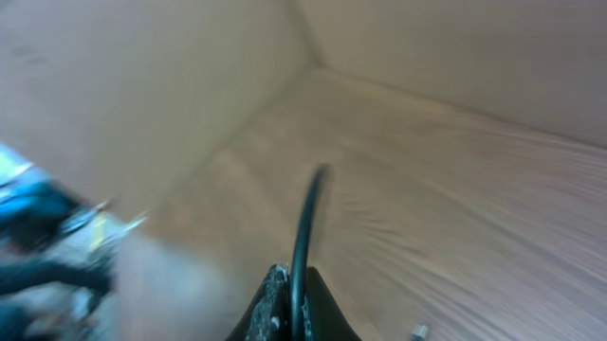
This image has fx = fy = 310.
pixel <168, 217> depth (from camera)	83.3 cm
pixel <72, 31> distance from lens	66.0 cm
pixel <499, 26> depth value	39.9 cm
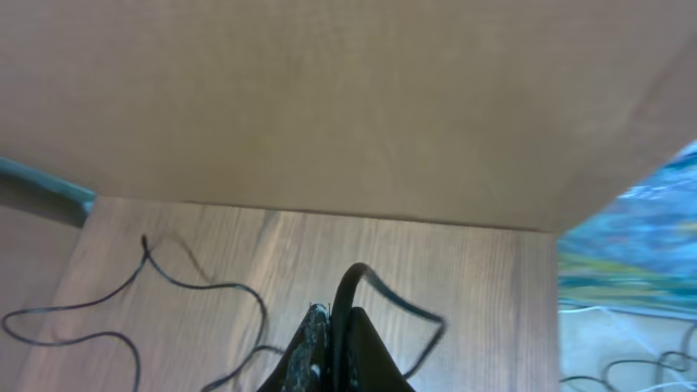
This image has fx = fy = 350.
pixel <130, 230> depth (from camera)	64.1 cm
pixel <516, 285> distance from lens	45.4 cm
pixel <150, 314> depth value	56.7 cm
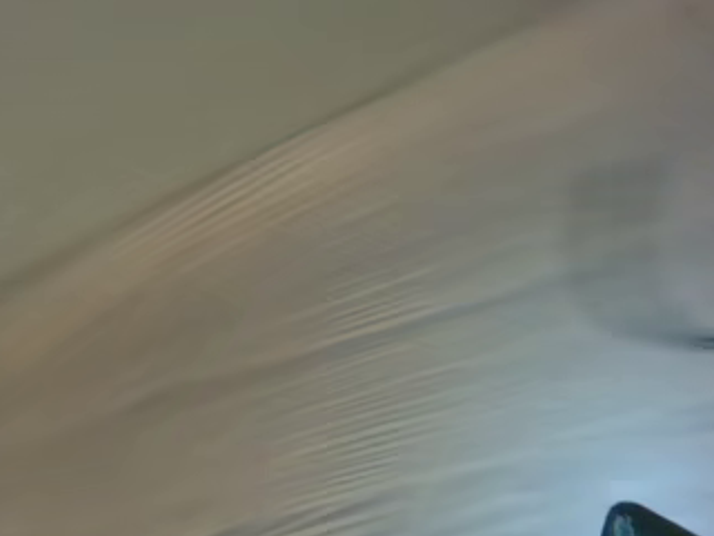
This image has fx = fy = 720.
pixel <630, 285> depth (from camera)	37.8 cm
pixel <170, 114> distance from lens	47.7 cm
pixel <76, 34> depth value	40.8 cm
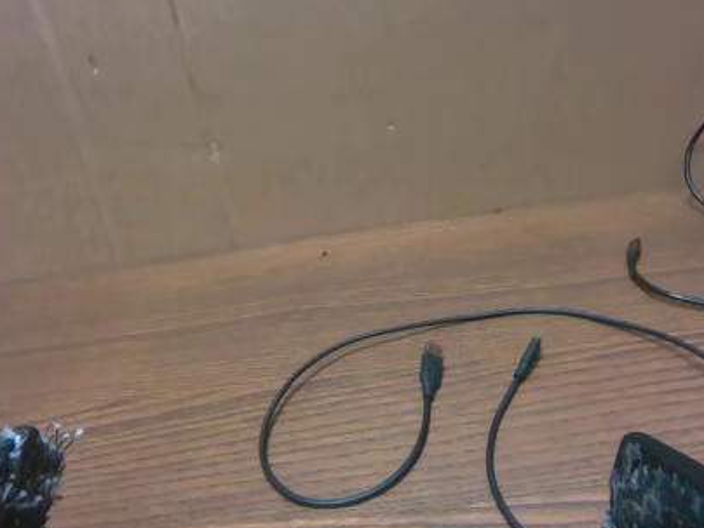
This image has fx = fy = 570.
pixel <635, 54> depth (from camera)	54.9 cm
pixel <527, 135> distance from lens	58.9 cm
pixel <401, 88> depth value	57.1 cm
